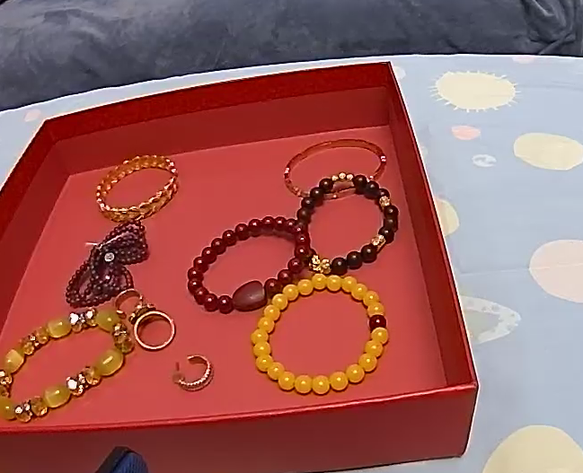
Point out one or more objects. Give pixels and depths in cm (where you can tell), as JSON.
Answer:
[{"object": "shallow red tray", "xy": [191, 459], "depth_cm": 18.8}, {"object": "orange bead bracelet", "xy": [321, 335]}]

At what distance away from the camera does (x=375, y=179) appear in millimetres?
325

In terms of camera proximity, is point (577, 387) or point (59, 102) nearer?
point (577, 387)

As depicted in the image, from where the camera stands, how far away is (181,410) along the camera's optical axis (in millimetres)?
230

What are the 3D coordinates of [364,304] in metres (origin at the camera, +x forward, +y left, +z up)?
(0.253, -0.033, -0.031)

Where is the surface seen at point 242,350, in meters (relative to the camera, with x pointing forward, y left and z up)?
(0.249, 0.023, -0.051)

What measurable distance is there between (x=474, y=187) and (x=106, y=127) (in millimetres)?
245

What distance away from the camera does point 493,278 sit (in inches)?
10.06

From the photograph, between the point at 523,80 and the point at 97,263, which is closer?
the point at 97,263

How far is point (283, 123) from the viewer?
1.203 ft

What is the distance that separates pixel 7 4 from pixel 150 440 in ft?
4.14

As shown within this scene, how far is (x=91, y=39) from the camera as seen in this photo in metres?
0.88

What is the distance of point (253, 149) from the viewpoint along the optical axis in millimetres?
369

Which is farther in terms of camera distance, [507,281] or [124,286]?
[124,286]

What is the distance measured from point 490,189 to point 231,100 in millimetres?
173

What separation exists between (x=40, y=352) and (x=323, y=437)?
171 millimetres

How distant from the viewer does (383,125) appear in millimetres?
365

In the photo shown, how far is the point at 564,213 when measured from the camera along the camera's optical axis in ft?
0.93
